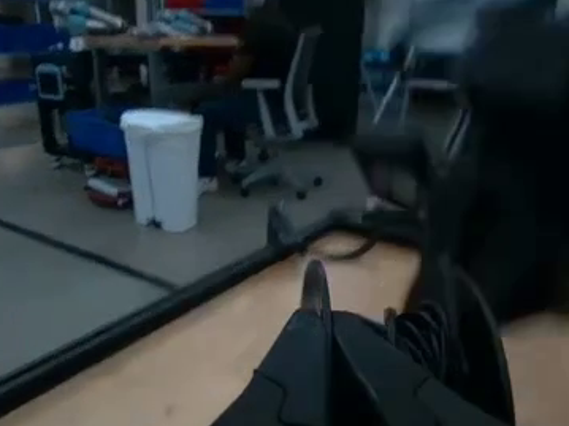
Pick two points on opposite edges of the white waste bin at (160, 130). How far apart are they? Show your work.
True size ≈ 38.0 cm
Edge pixels: (130, 169), (196, 172)
Size in pixels = √((196 − 130)² + (172 − 169)²) = 66 px
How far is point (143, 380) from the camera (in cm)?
40.7
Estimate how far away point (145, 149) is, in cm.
279.8
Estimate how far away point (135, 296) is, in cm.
220.8
